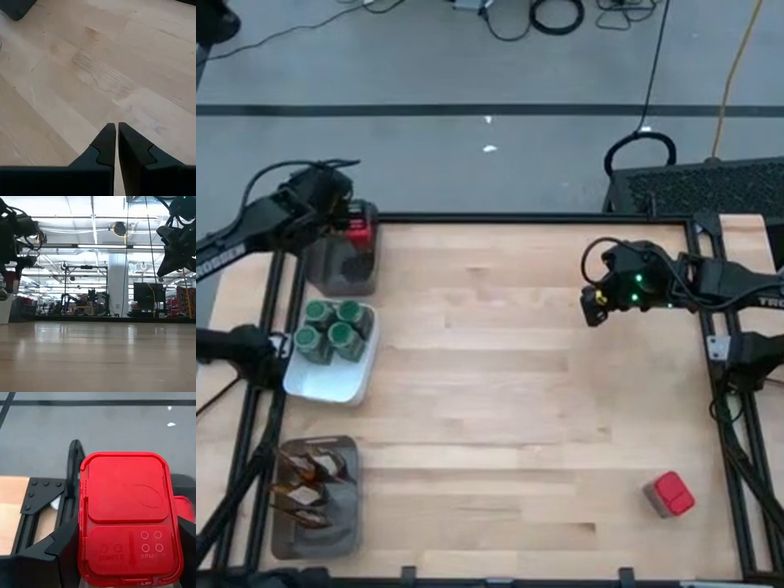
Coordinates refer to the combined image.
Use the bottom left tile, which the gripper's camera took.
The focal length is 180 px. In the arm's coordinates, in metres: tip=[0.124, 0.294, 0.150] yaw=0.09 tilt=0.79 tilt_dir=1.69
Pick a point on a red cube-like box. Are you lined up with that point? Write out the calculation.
Red cube-like box: at (128, 512)
Where the gripper would land if lowered vertically: (123, 522)
Gap right in the picture ≈ 0.001 m
Gap up in the picture ≈ -0.003 m
Picture right, in the arm's axes = (cos(yaw), sin(yaw)) = (cos(0.09), sin(0.09)) = (0.996, 0.090)
Picture up, in the arm's axes = (-sin(yaw), cos(yaw)) = (-0.090, 0.996)
Move = gap right * picture right + gap up * picture up = 0.001 * (0.996, 0.090) + (-0.003) * (-0.090, 0.996) = (0.001, -0.003) m
Target = tip + move = (0.124, 0.294) + (0.001, -0.003) = (0.125, 0.291) m
Distance to move = sqrt(0.001^2 + (-0.003)^2) = 0.003 m
Lined up (within 0.02 m)? 0.003 < 0.02, so yes
